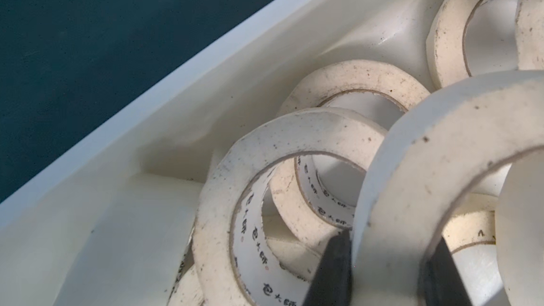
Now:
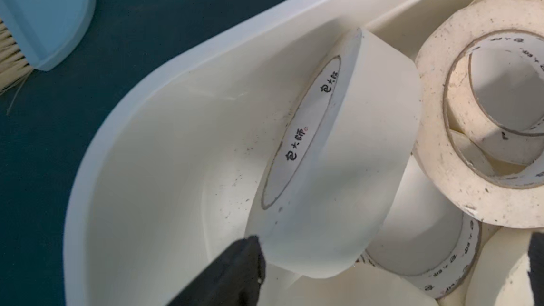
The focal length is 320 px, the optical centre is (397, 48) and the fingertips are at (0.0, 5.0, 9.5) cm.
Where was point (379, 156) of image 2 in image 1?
out of view
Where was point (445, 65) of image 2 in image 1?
[228, 208]
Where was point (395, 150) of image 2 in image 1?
out of view
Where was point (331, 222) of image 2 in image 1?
out of view
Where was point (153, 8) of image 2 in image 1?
out of view
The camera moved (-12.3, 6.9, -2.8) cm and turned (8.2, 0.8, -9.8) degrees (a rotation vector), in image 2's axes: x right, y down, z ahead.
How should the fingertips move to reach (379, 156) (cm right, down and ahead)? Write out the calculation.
In image 1: out of view, so can't triangulate
Depth ≈ 13.1 cm
Right of the camera ≈ -0.7 cm
Down from the camera ≈ 4.1 cm
From the fingertips = (right, down, depth) − fingertips = (-0.7, 4.1, 13.1) − (0.0, 5.0, 9.5) = (-0.7, -0.9, 3.6) cm
Between the fingers? no
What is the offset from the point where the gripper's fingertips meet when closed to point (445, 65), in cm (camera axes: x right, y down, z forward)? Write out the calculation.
In image 1: (228, 208)
Lens distortion: small
With the camera's turn undone = (228, 208) rotated by (-8.2, -0.8, 9.8) degrees = (177, 236)
Shift in x = 177 − 445 = -268 px
Pixels from centre = 177 − 397 = -220 px
Depth = (focal length × move right − pixels from centre × move ahead) / shift = (320 × (-12.3) − (-220) × (-2.8)) / (-268) = (-3936 − 616) / (-268) = -4552 / (-268) = 17.0 cm
Right of the camera = (x − centre x) × depth / focal length = (445 − 397) × 17.0 / 320 = 2.5 cm
Down from the camera = (y − centre y) × depth / focal length = (65 − 48) × 17.0 / 320 = 0.9 cm
From the fingertips = (right, down, depth) − fingertips = (2.5, 0.9, 17.0) − (0.0, 5.0, 9.5) = (2.5, -4.1, 7.5) cm
Between the fingers? no
